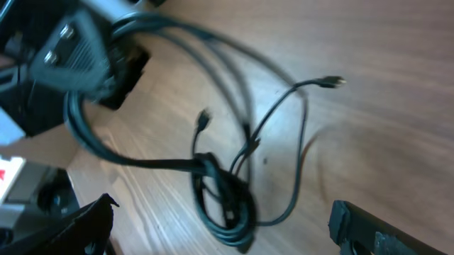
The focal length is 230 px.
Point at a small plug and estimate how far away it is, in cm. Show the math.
Position in the image: (330, 81)
Endpoints: (316, 82), (345, 82)
Span in pixels = 345 - 316 = 29 px
Real span ≈ 4.4 cm
Depth = focal length × real span / span in pixels = 230 × 4.4 / 29 = 34.9 cm
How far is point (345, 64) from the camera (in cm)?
35.7
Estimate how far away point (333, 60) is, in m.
0.372
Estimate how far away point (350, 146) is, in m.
0.315
